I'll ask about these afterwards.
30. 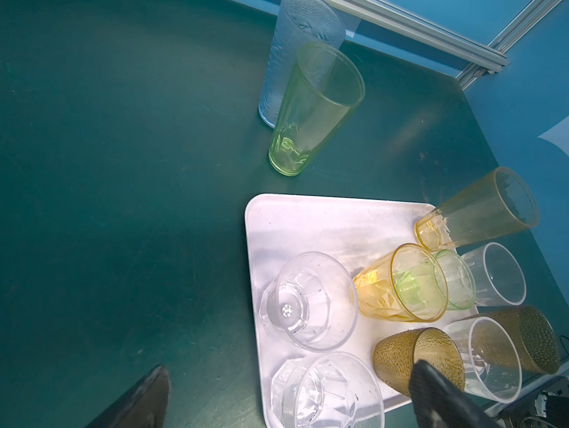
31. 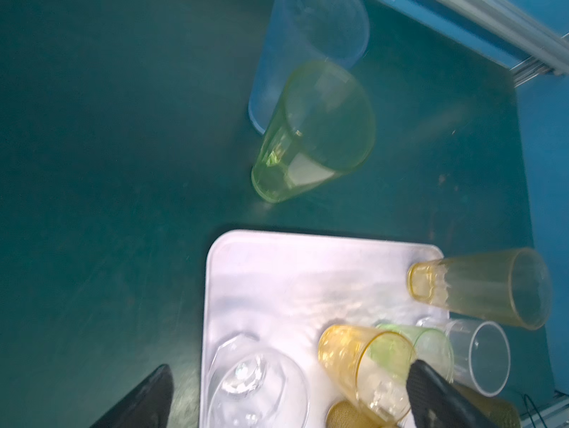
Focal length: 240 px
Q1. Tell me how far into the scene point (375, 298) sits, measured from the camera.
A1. 13.3 inches

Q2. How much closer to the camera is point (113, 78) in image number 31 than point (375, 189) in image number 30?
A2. 6.1 inches

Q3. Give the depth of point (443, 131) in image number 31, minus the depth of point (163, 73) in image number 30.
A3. 4.4 inches

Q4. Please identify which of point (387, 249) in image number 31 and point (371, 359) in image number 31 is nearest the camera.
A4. point (371, 359) in image number 31

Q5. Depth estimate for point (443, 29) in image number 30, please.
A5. 24.1 inches

